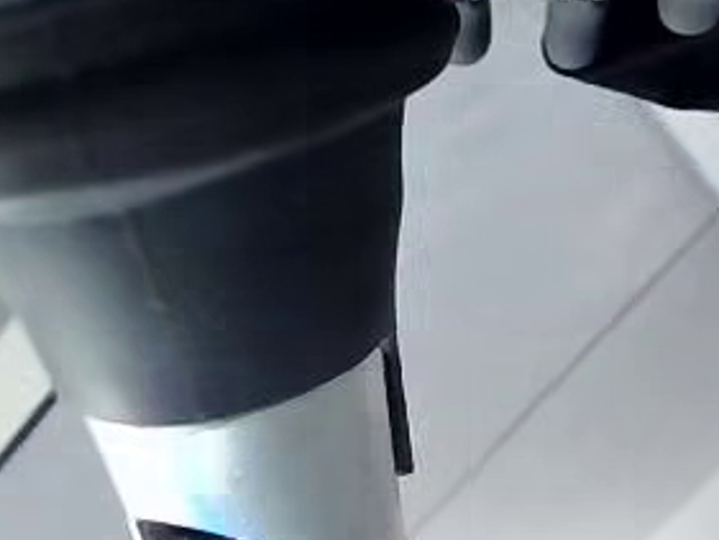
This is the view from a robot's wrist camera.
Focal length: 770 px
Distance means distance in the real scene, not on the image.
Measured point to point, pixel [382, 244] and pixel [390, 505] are 3 cm apart.
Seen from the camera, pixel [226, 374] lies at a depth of 7 cm.
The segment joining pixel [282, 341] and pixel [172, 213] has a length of 2 cm.
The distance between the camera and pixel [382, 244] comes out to 8 cm.
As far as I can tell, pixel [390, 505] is 9 cm from the camera.
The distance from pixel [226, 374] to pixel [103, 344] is 1 cm.
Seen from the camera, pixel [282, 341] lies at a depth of 7 cm.
